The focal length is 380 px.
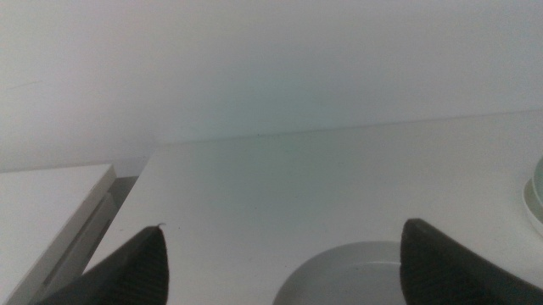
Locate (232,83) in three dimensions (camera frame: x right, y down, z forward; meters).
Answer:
(-0.061, -0.111, 0.613)

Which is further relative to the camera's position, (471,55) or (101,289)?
(471,55)

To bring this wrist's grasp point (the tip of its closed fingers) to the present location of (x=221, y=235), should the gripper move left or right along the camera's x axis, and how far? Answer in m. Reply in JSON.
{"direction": "left", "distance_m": 0.060}

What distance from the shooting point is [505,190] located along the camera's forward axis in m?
0.449

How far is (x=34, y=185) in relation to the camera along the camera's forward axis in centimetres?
58.1

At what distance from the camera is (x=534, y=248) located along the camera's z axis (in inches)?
14.21

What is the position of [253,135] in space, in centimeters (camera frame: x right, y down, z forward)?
(-3.1, -2.9, 66.0)

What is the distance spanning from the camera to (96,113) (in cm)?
63.9

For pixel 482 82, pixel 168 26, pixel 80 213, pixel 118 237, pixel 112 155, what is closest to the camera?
pixel 118 237

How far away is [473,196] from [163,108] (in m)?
0.469

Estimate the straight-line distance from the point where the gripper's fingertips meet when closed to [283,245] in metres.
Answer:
0.292

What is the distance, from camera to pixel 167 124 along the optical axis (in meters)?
0.649

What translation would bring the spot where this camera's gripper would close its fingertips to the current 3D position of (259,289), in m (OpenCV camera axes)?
(-0.015, 0.094, 0.233)

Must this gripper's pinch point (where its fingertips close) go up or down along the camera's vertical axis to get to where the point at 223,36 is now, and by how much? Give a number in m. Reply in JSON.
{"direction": "up", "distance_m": 0.207}

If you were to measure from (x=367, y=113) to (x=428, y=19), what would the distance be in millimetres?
165

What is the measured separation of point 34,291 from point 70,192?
175 mm

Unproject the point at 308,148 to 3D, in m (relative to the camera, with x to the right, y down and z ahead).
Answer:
(0.058, -0.006, 0.600)

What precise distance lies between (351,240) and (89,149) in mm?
492

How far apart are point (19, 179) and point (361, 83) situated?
0.558m

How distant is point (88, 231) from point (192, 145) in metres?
0.211

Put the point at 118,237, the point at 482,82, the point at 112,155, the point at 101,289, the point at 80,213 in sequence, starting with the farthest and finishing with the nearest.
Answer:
the point at 112,155 → the point at 482,82 → the point at 80,213 → the point at 118,237 → the point at 101,289

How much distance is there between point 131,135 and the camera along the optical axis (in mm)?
658

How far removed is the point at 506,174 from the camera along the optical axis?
47.9cm

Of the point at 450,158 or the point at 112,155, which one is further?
the point at 112,155

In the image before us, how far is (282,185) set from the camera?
51.1 centimetres

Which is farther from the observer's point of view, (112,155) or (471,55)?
(112,155)

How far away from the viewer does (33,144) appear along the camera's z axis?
26.20 inches
